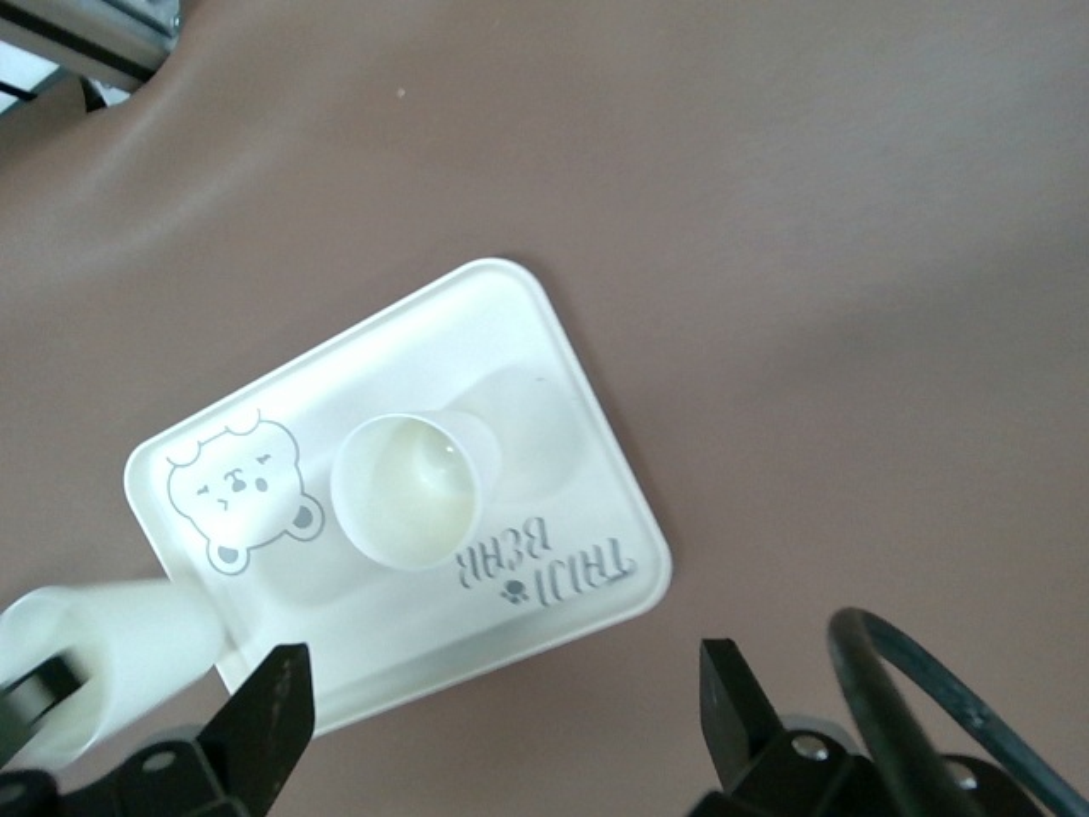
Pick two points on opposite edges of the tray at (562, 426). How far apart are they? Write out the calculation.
Physical size ≈ 22.4 cm
Opposite edges: (313, 349), (476, 675)
Size in the image = √((476 - 313)² + (675 - 349)²) = 364 px
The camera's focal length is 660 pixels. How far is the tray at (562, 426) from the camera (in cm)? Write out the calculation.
Distance from the camera = focal length × physical size / size in the image = 660 × 22.4 / 364 = 40.6 cm
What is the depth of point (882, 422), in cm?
35.0
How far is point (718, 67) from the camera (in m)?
0.34
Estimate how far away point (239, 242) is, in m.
0.40
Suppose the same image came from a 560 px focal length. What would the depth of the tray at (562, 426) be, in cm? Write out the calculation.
Distance from the camera = focal length × physical size / size in the image = 560 × 22.4 / 364 = 34.5 cm
